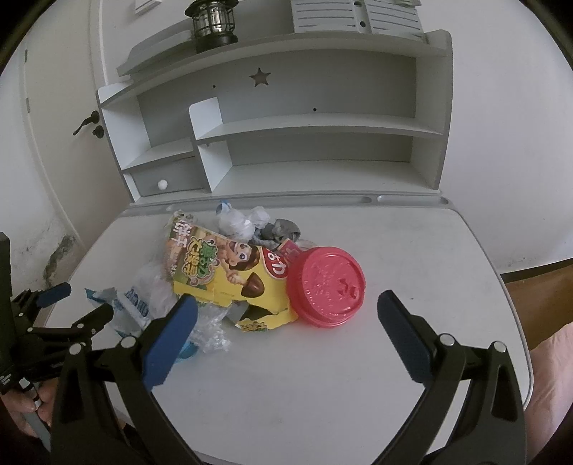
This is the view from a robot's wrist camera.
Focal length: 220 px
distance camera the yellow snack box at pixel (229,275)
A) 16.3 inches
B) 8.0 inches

B) 8.0 inches

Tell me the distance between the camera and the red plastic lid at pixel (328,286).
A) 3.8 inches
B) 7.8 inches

B) 7.8 inches

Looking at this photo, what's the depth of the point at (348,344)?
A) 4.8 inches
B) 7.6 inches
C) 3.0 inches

B) 7.6 inches

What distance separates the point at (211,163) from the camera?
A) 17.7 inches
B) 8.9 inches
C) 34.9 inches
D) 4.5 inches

A) 17.7 inches

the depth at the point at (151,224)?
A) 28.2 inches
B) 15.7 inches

B) 15.7 inches

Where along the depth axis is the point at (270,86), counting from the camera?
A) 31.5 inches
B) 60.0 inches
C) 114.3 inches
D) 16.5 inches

D) 16.5 inches

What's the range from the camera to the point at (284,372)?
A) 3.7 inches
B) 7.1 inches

B) 7.1 inches

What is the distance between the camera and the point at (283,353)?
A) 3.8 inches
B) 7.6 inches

B) 7.6 inches

